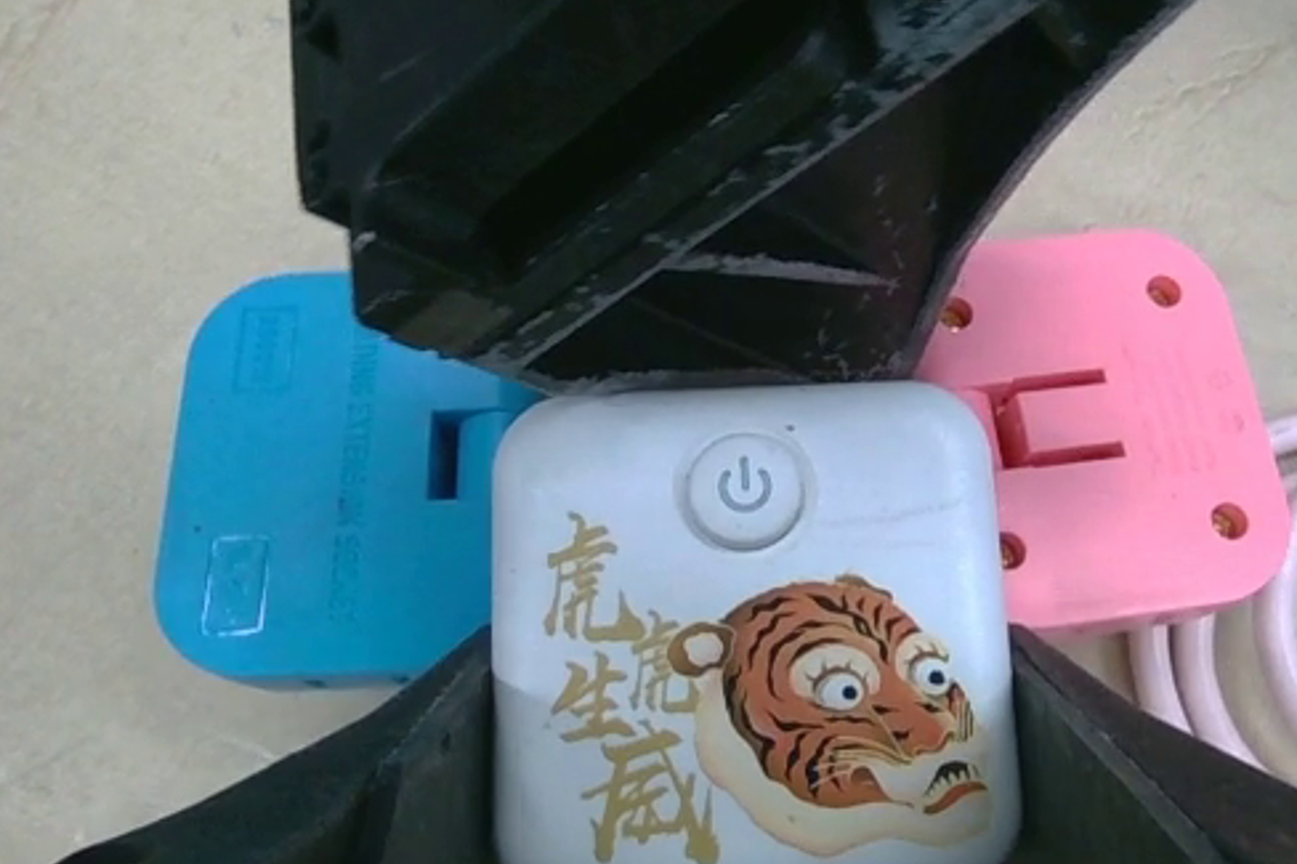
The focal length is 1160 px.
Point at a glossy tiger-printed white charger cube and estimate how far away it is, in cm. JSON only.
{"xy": [750, 586], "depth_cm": 12.2}
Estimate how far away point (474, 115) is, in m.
0.084
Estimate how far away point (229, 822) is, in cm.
8.3
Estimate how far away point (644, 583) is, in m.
0.122
